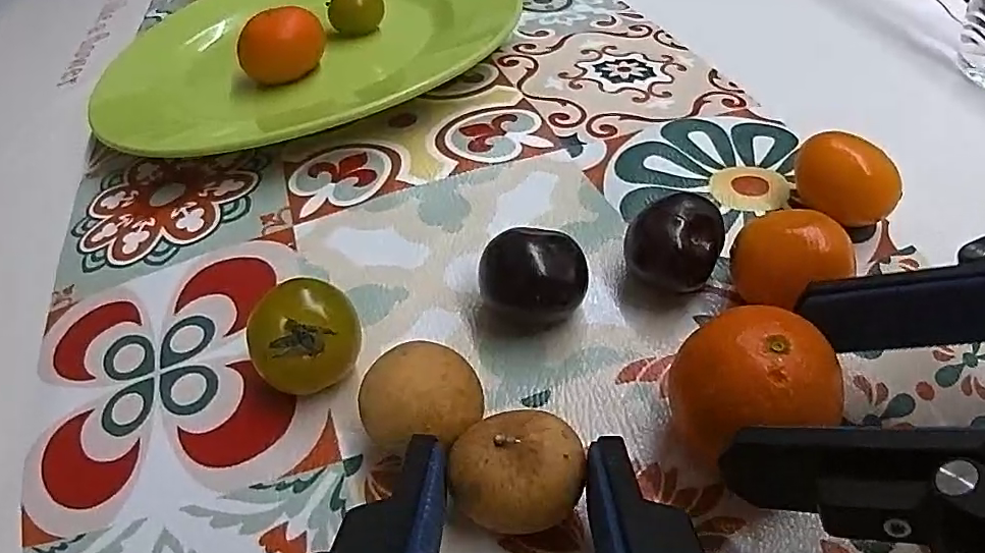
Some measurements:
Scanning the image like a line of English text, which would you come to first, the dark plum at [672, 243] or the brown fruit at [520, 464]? the brown fruit
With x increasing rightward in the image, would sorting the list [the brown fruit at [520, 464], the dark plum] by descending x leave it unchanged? no
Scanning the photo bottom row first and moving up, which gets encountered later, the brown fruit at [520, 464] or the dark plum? the dark plum
